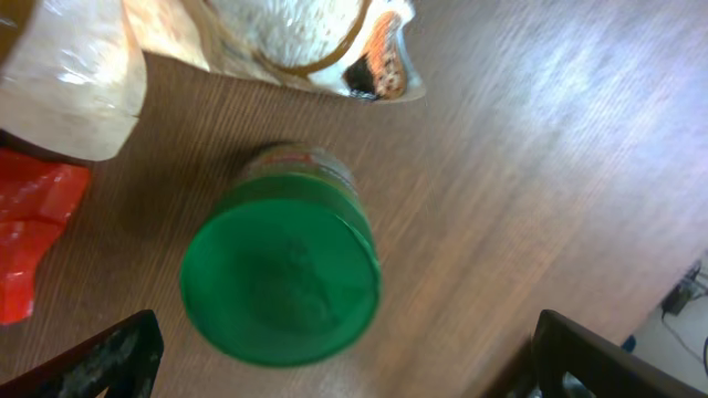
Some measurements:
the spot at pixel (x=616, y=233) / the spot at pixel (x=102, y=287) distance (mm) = 308
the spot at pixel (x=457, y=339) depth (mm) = 239
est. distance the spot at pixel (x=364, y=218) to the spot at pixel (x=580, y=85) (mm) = 143
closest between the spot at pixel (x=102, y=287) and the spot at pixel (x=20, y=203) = spot at pixel (x=20, y=203)
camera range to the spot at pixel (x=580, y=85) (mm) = 185
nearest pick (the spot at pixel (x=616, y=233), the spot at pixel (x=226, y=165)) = spot at pixel (x=226, y=165)
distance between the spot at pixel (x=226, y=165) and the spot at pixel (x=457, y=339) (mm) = 184
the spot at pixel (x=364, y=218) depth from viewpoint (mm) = 131
